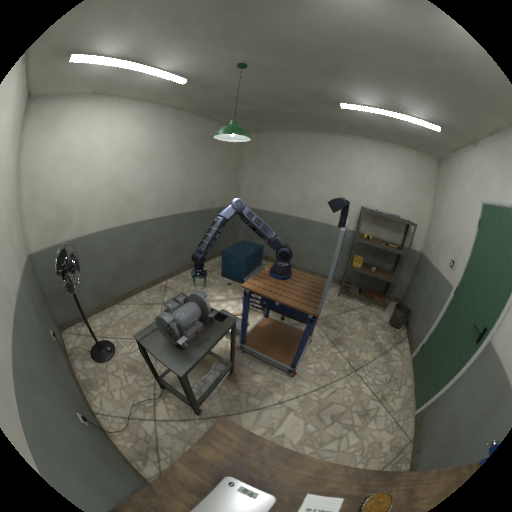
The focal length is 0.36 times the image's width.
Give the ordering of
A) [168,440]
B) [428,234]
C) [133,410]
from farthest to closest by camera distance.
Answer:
[428,234]
[133,410]
[168,440]

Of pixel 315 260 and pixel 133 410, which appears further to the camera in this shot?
pixel 315 260

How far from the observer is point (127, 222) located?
1.97 meters

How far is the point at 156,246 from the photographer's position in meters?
2.49

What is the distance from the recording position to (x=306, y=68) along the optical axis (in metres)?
0.93

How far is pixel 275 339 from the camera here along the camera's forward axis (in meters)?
1.75

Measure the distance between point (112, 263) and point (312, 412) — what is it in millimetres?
2741

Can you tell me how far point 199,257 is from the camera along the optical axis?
4.011 feet

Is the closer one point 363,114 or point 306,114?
point 363,114

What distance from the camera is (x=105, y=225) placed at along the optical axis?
169.7cm

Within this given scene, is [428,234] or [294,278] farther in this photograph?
[428,234]

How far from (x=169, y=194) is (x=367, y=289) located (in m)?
3.67

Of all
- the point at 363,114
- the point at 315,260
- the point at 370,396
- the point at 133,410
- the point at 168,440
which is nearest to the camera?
the point at 168,440

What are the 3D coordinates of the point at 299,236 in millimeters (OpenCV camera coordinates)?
(819, -367, 3421)

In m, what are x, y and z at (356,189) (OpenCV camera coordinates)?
(1.665, -1.102, 2.635)

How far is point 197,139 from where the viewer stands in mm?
2467

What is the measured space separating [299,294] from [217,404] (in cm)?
114.7

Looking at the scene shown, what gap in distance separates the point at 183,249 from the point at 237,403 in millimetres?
2483

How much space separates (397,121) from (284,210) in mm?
2491

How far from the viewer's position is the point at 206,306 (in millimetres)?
1090

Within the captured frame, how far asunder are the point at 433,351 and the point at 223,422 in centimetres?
217.6

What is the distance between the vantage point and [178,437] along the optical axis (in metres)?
0.81

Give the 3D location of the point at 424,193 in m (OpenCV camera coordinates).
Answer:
(2.729, -1.012, 2.008)
